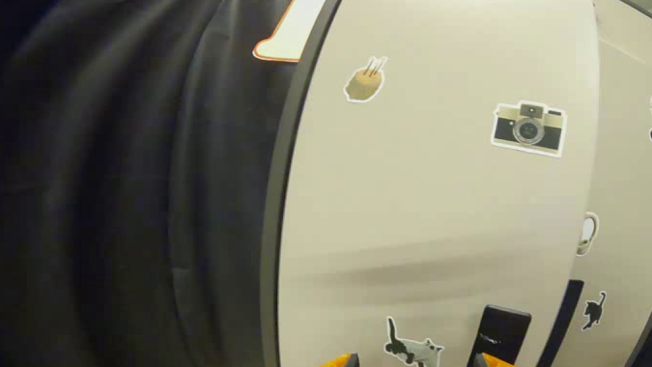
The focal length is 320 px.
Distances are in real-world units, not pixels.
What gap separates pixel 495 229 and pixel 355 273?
12.2 centimetres

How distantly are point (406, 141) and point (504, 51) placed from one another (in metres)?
0.118

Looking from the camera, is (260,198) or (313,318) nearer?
(313,318)

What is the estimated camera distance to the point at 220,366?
701mm

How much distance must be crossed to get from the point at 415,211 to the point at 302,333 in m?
0.184

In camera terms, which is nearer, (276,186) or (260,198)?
(276,186)

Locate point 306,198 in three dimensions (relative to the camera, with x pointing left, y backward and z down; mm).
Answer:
(18, -279, 15)

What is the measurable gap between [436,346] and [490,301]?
6.6 centimetres

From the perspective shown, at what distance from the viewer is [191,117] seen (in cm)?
65.6

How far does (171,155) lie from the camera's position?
64.7 centimetres

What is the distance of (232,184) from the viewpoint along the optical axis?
2.152ft

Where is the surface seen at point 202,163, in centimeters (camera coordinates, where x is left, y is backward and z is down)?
(28.2, -66.1, -5.7)

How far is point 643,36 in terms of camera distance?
20.2 cm

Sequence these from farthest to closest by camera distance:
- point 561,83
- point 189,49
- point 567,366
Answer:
point 189,49, point 567,366, point 561,83

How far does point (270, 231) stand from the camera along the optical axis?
299 mm

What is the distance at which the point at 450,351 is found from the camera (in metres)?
0.202

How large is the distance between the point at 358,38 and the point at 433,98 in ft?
0.355

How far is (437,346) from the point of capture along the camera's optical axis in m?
0.208

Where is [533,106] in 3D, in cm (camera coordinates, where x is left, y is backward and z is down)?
(-14.5, -18.3, -7.1)

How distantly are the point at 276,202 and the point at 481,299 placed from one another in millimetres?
207

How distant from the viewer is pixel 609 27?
0.713 ft

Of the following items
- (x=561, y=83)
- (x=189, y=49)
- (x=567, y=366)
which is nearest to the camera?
(x=561, y=83)

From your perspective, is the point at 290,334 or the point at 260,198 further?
the point at 260,198
